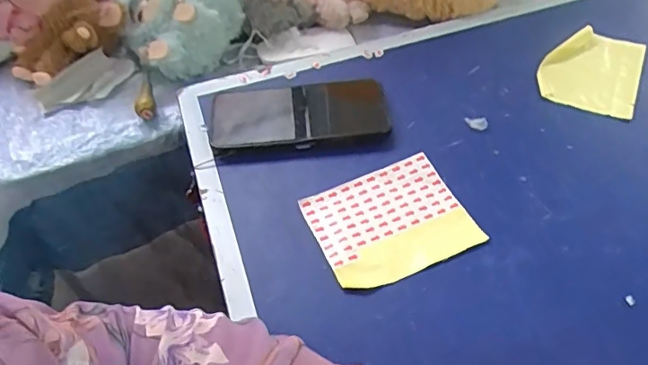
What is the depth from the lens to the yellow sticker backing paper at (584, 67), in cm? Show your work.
Edges: (538, 66), (637, 93)
True span parallel to the image plane ≈ 10.4 cm
Apparent span = √((637 - 538)² + (93 - 66)²) = 103 px
Focal length ≈ 530 px
Distance from the camera = focal length · true span / apparent span = 530 · 10.4 / 103 = 53.5 cm
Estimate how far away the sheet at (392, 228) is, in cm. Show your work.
Edges: (322, 253), (454, 195)
True span parallel to the image plane ≈ 11.7 cm
Apparent span = √((454 - 322)² + (253 - 195)²) = 144 px
Distance from the camera = focal length · true span / apparent span = 530 · 11.7 / 144 = 43.1 cm
